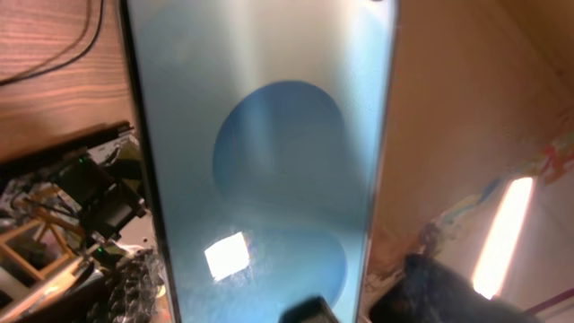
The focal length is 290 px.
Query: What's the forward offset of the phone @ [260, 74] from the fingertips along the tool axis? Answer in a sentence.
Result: The approach-axis offset between the TCP and the phone @ [260, 74] is 0.009m.
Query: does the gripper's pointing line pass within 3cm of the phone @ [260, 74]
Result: No
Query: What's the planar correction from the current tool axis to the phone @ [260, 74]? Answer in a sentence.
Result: In gripper coordinates, pointing the fingers straight at the phone @ [260, 74] calls for a shift of 0.006m to the left and 0.059m up.
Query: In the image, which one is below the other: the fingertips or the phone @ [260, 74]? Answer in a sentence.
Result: The fingertips appear below the phone @ [260, 74] in the image.
